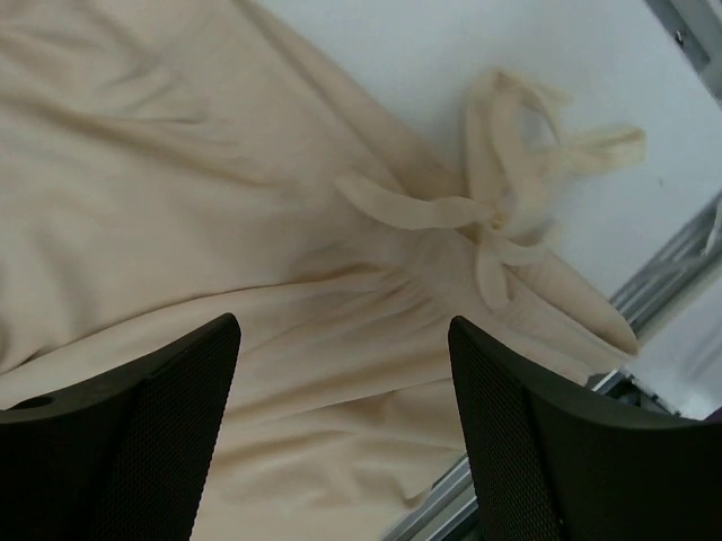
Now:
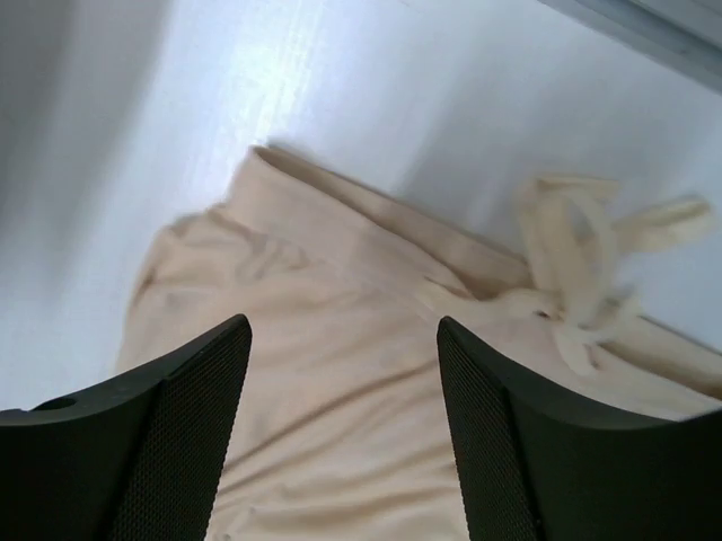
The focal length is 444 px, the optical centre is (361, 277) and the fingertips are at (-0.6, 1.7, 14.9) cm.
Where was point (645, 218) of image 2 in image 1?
[587, 139]
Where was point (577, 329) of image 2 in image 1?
[500, 254]
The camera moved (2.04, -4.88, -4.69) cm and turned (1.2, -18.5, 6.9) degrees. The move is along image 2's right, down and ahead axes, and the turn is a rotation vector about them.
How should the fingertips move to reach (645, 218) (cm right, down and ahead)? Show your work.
Match in image 1: (587, 139)
Lens distortion: small
With the camera's turn undone = (587, 139) rotated by (-1.2, 18.5, -6.9) degrees = (783, 72)
Shift in y = 72 - 218 = -146 px
Pixels from centre = 72 - 277 = -205 px
Depth = (focal length * move down - pixels from centre * move ahead) / shift = (444 * (-4.88) - (-205) * (-4.69)) / (-146) = (-2166.72 - 961.45) / (-146) = -3128.17 / (-146) = 21.4 cm
Right of the camera ~ 13.9 cm
Down from the camera ~ -2.9 cm
Offset = (right, down, depth) - fingertips = (13.9, -2.9, 21.4) - (-0.6, 1.7, 14.9) = (14.5, -4.6, 6.5) cm
Is that point where the fingertips would close? no
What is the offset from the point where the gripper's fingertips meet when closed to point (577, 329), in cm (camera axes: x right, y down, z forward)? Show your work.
Match in image 1: (500, 254)
Lens distortion: small
With the camera's turn undone = (500, 254) rotated by (-1.2, 18.5, -6.9) degrees = (677, 231)
Shift in x = 677 - 577 = 100 px
Pixels from centre = 677 - 361 = 316 px
Depth = (focal length * move right - pixels from centre * move ahead) / shift = (444 * 2.04 - 316 * (-4.69)) / 100 = (905.76 - (-1482.04)) / 100 = 2387.8 / 100 = 23.9 cm
Right of the camera = (x - centre x) * depth / focal length = (577 - 361) * 23.9 / 444 = 11.6 cm
Down from the camera = (y - centre y) * depth / focal length = (329 - 277) * 23.9 / 444 = 2.8 cm
Offset = (right, down, depth) - fingertips = (11.6, 2.8, 23.9) - (-0.6, 1.7, 14.9) = (12.2, 1.1, 9.0) cm
Is that point where the fingertips would close? no
